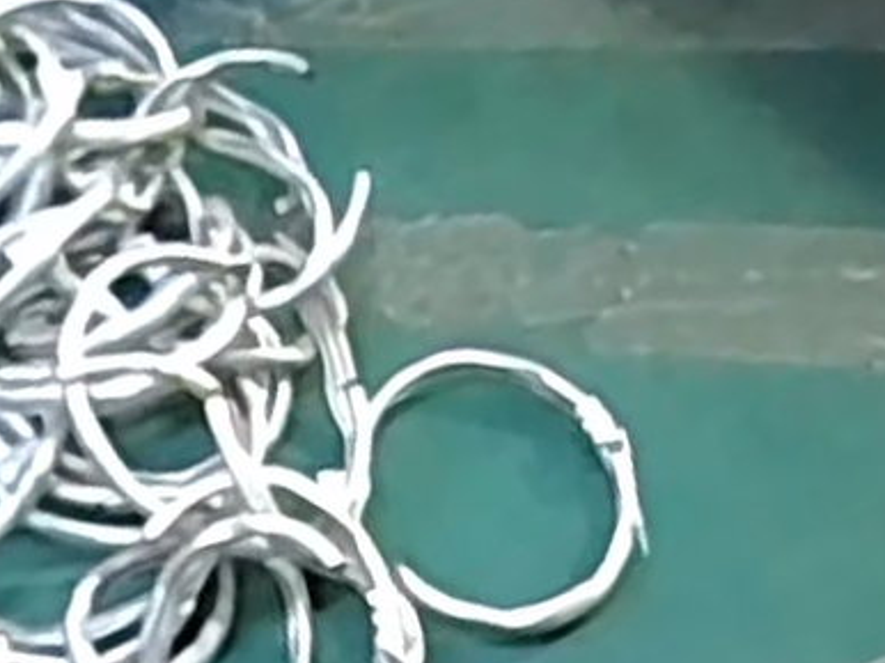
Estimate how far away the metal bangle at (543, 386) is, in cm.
36.9
